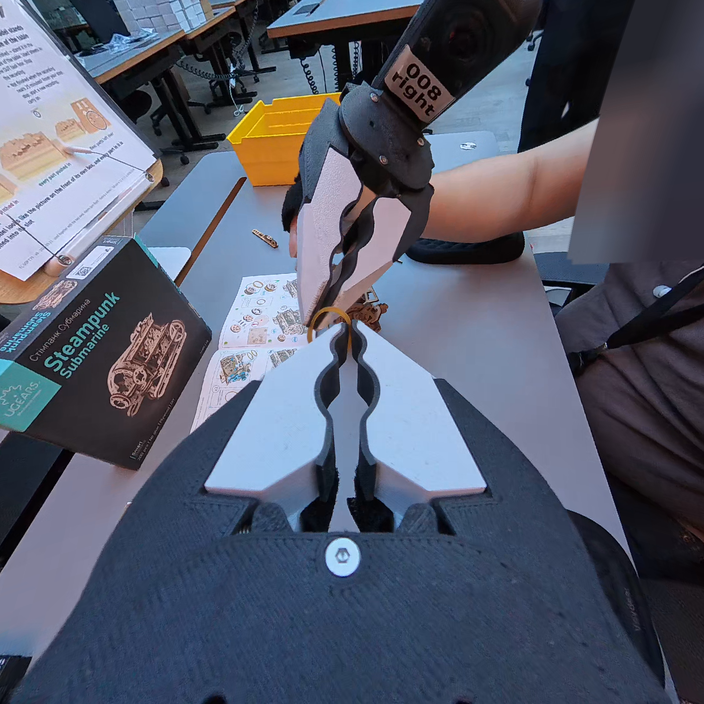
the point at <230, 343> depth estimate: 17 inches
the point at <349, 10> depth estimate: 53 inches
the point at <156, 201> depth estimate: 95 inches
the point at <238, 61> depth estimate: 142 inches
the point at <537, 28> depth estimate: 43 inches
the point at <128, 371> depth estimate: 12 inches
